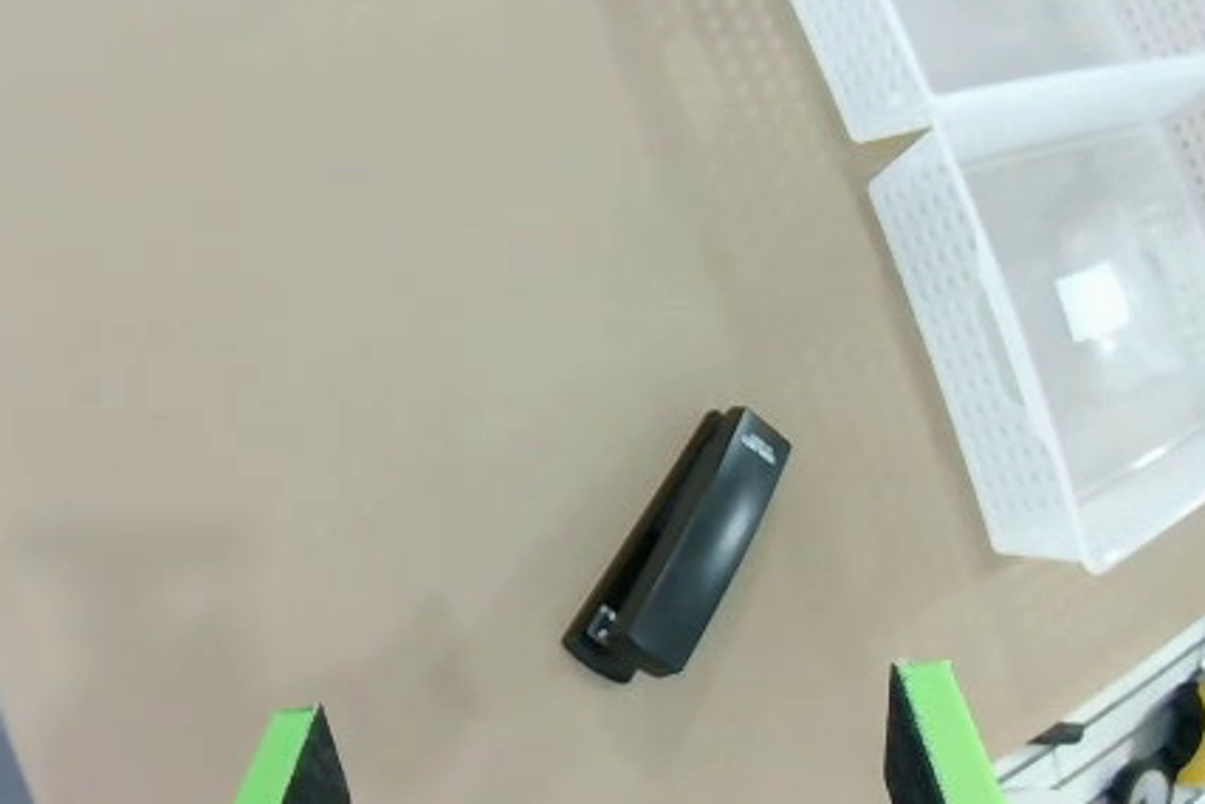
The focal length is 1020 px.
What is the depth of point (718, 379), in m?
0.441
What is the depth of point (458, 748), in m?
0.390
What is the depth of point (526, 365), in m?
0.420
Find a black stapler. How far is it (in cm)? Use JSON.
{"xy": [642, 622], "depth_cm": 36.5}
